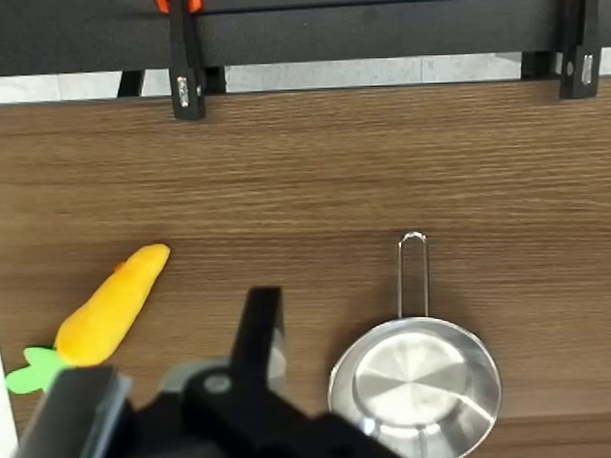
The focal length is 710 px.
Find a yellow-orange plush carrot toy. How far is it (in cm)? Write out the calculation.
Location: (96, 328)
Opposite edges: (64, 361), (170, 254)
Apparent size = sqrt((170 - 64)^2 + (361 - 254)^2) = 151 px
Real size: about 10.5 cm
Depth = focal length * real size / apparent size = 710 * 10.5 / 151 = 49.4 cm
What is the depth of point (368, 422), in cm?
58.2
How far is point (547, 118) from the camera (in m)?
0.52
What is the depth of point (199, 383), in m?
0.12
